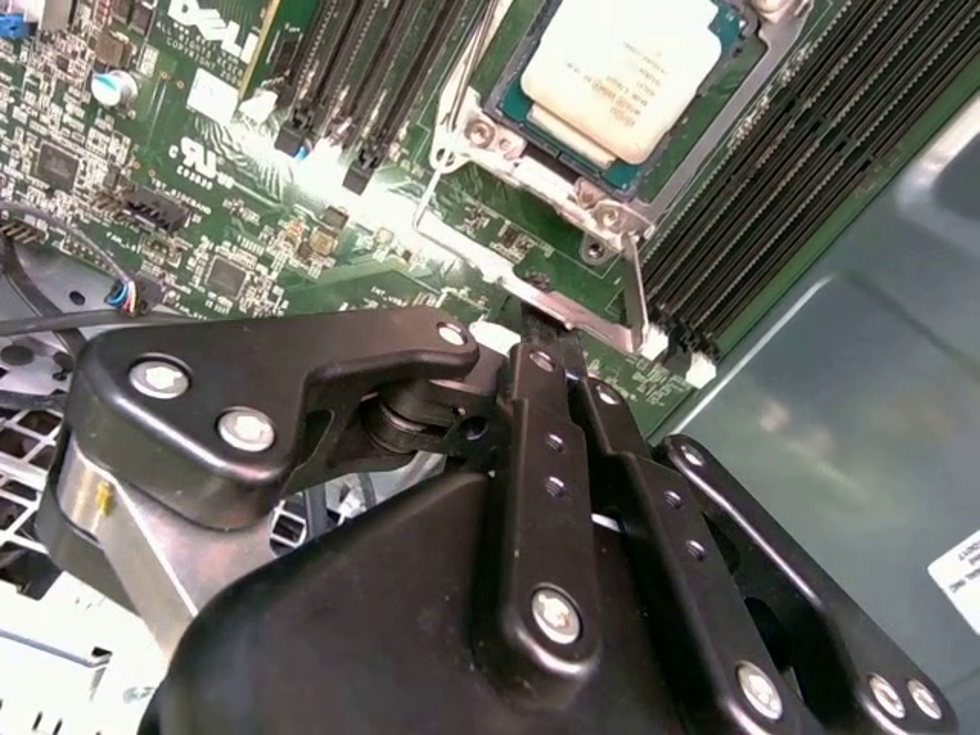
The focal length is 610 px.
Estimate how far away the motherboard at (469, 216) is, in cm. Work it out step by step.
Physical size ≈ 25.6 cm
Opposite edges: (55, 216), (855, 216)
Size in pixels = 855 − 55 = 800 px
Distance from the camera = focal length × physical size ÷ size in pixels = 610 × 25.6 ÷ 800 = 19.5 cm
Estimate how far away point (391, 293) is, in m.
0.207
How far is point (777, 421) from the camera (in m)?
0.183
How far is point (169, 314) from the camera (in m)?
0.205
